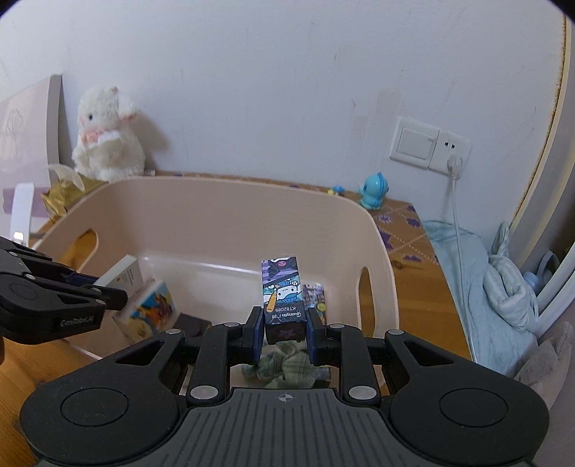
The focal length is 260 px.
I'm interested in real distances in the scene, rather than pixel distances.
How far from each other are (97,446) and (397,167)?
22.56 inches

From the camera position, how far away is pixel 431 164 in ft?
1.545

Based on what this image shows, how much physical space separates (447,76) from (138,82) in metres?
0.616

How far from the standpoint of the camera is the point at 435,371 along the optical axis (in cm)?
6.1

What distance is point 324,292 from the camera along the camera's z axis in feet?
1.002

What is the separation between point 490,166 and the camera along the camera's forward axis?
0.445 m

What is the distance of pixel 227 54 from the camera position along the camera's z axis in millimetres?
385

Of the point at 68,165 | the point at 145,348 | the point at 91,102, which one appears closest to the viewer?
the point at 145,348

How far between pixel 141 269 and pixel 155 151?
1.109ft

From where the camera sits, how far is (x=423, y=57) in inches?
13.43

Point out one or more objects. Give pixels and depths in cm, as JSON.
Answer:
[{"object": "blue toy", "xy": [374, 192], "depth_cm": 46.1}, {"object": "purple cartoon-printed box", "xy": [283, 291], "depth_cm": 14.7}]

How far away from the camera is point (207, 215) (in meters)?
0.291

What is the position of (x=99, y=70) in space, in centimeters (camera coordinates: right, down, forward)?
(-41.5, -41.2, 39.1)

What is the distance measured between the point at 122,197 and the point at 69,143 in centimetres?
50.7

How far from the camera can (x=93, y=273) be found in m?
0.253

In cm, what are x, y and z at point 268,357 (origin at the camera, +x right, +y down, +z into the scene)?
(-1.3, 8.7, 21.5)

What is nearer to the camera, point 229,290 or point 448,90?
point 229,290

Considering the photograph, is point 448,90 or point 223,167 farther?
point 223,167
